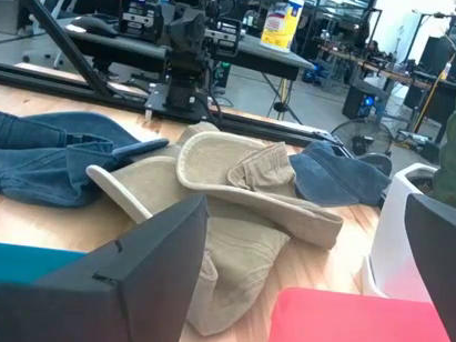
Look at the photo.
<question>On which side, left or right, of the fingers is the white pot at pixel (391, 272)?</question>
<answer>Right.</answer>
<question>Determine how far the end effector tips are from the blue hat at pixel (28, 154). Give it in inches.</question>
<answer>16.4 in.</answer>
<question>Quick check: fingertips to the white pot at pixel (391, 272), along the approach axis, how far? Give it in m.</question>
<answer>0.195 m.</answer>
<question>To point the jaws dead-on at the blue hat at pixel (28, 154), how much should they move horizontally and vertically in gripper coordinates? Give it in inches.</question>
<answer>Left 11.5 in and down 3.7 in.</answer>
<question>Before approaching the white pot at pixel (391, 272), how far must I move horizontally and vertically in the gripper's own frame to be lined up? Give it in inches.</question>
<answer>Right 4.1 in and down 7.3 in.</answer>
